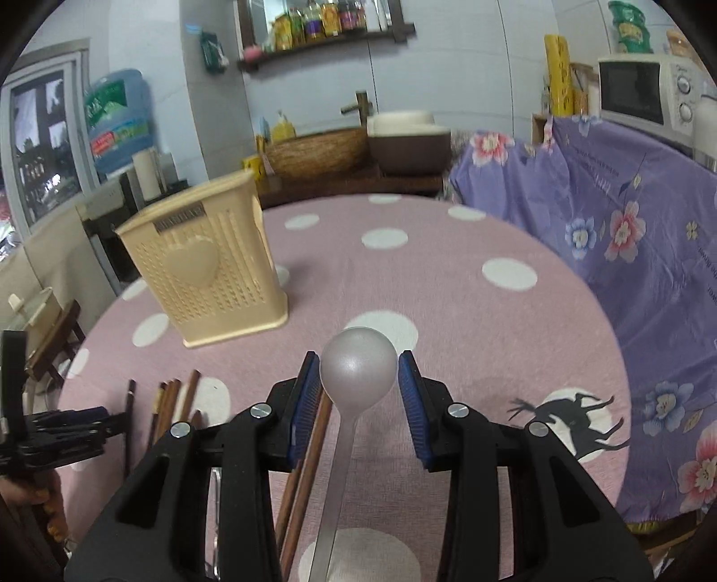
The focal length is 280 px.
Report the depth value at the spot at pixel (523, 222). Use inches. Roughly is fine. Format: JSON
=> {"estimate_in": 25}
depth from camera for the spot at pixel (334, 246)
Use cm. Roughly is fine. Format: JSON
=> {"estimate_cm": 42}
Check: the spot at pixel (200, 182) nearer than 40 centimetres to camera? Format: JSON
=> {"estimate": false}
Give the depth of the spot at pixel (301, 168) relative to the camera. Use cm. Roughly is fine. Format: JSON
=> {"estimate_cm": 78}
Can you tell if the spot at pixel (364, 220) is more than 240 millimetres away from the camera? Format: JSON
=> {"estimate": true}
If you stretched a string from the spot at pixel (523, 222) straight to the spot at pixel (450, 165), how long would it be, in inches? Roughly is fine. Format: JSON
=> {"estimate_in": 10}
